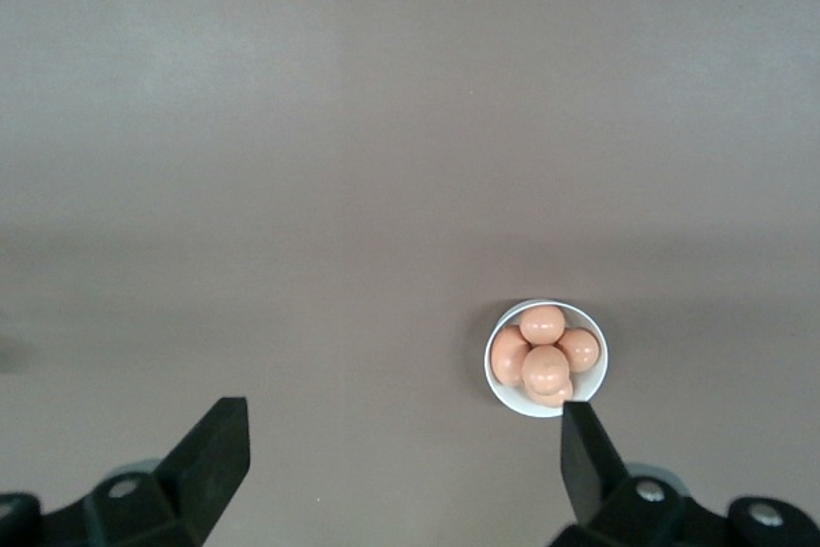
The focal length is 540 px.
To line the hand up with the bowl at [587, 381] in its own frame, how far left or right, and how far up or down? Right by 6.0 inches and down by 5.5 inches
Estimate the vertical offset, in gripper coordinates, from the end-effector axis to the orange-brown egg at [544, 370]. Down by 4.5 inches
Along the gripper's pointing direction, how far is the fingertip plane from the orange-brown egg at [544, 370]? 12.1 inches
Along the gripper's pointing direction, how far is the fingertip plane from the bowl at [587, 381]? 13.3 inches
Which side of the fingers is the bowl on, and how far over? Right by 6.0 inches
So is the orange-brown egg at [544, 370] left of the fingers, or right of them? Right
